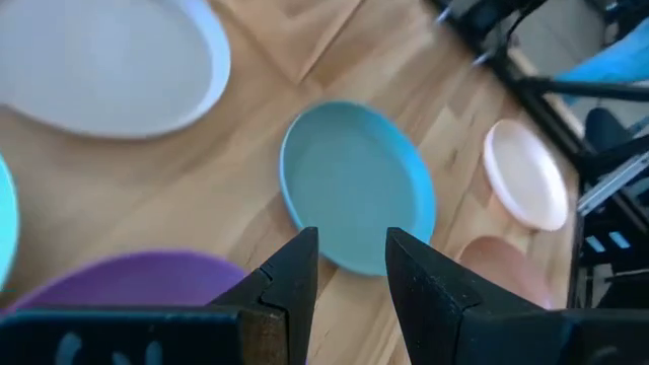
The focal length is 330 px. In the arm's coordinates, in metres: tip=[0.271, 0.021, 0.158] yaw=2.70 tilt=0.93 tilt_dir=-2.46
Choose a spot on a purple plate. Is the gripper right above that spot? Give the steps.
Purple plate: at (152, 278)
Where the gripper would land: (227, 301)
Gap right in the image ≈ -0.054 m
Gap up in the image ≈ 0.010 m
Image right, in the arm's axes = (cos(yaw), sin(yaw)) = (cos(2.70), sin(2.70)) = (-0.904, 0.427)
Image up, in the arm's axes = (-sin(yaw), cos(yaw)) = (-0.427, -0.904)
Move = gap right × image right + gap up × image up = -0.054 × (-0.904, 0.427) + 0.010 × (-0.427, -0.904) = (0.045, -0.032) m
Target = tip + move = (0.271, 0.021) + (0.045, -0.032) = (0.316, -0.011) m
Length of the move = √(0.045² + (-0.032)²) = 0.055 m
Lined up (within 0.02 m)? 0.055 ≥ 0.02, so no
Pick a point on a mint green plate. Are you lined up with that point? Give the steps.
Mint green plate: at (7, 189)
Where the gripper would land: (227, 301)
Gap right in the image ≈ -0.138 m
Gap up in the image ≈ 0.050 m
Image right, in the arm's axes = (cos(yaw), sin(yaw)) = (cos(2.70), sin(2.70)) = (-0.904, 0.427)
Image up, in the arm's axes = (-sin(yaw), cos(yaw)) = (-0.427, -0.904)
Move = gap right × image right + gap up × image up = -0.138 × (-0.904, 0.427) + 0.050 × (-0.427, -0.904) = (0.103, -0.104) m
Target = tip + move = (0.271, 0.021) + (0.103, -0.104) = (0.374, -0.083) m
Length of the move = √(0.103² + (-0.104)²) = 0.146 m
Lined up (within 0.02 m)? 0.146 ≥ 0.02, so no
